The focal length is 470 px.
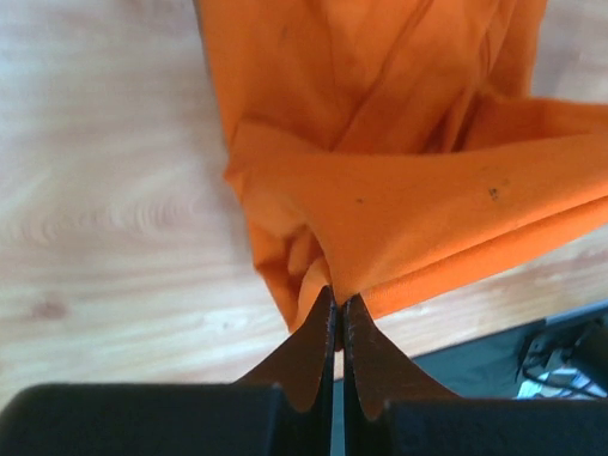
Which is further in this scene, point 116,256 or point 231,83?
point 116,256

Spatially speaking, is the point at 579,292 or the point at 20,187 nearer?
the point at 20,187

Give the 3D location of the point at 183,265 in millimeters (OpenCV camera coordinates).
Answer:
(-69, 21, 275)

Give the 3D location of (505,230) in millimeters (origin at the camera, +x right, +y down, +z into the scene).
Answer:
(73, 1, 162)

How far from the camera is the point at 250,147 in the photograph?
0.789ft

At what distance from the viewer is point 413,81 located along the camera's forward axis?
267 millimetres

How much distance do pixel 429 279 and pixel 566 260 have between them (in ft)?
1.156

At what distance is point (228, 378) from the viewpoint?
1.093 feet

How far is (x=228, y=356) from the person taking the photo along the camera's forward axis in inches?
12.71

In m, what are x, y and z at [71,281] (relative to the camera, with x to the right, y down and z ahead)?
(-0.121, 0.028, 0.253)

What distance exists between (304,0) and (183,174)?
106mm

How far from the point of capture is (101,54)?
20.9 centimetres

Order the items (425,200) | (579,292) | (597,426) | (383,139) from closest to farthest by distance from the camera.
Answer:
(597,426) → (425,200) → (383,139) → (579,292)

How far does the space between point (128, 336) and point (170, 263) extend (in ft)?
0.177

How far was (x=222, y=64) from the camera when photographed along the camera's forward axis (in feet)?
0.733

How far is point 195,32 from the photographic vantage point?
219mm

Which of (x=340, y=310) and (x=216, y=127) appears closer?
(x=340, y=310)

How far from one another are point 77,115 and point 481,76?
0.227 m

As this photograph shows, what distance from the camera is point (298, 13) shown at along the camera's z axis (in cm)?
22.9

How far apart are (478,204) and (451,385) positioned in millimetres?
355

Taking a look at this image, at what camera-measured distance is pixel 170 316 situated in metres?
0.289

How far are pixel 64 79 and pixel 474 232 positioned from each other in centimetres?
18.2

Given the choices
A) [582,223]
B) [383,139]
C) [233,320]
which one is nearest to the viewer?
[582,223]
